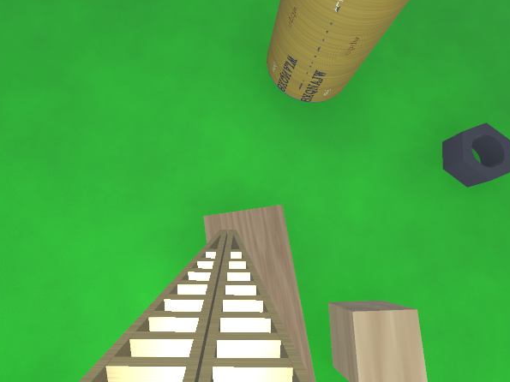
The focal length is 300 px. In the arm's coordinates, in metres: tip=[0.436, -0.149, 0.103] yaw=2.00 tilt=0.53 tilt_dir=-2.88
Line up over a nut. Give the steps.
Nut: at (487, 151)
Going straight down, the gripper lands at: (226, 238)
Error right in the image ≈ 0.194 m
Error up in the image ≈ 0.071 m
Image right, in the arm's axes = (cos(yaw), sin(yaw)) = (cos(2.00), sin(2.00)) = (-0.416, 0.909)
Image up, in the arm's axes = (-sin(yaw), cos(yaw)) = (-0.909, -0.416)
Move = error right * image right + error up * image up = 0.194 * (-0.416, 0.909) + 0.071 * (-0.909, -0.416) = (-0.145, 0.147) m
New position = tip + move = (0.436, -0.149) + (-0.145, 0.147) = (0.291, -0.002) m
Length of the move = sqrt((-0.145)^2 + 0.147^2) = 0.206 m
Lined up already (within 0.02 m)? 0.206 >= 0.02, so no
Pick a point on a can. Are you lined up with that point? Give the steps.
Can: at (333, 26)
Going straight down, the gripper lands at: (226, 238)
Error right in the image ≈ 0.049 m
Error up in the image ≈ 0.105 m
Image right, in the arm's axes = (cos(yaw), sin(yaw)) = (cos(2.00), sin(2.00)) = (-0.416, 0.909)
Image up, in the arm's axes = (-sin(yaw), cos(yaw)) = (-0.909, -0.416)
Move = error right * image right + error up * image up = 0.049 * (-0.416, 0.909) + 0.105 * (-0.909, -0.416) = (-0.116, 0.001) m
New position = tip + move = (0.436, -0.149) + (-0.116, 0.001) = (0.320, -0.148) m
Length of the move = sqrt((-0.116)^2 + 0.001^2) = 0.116 m
Lined up (within 0.02 m)? 0.116 >= 0.02, so no
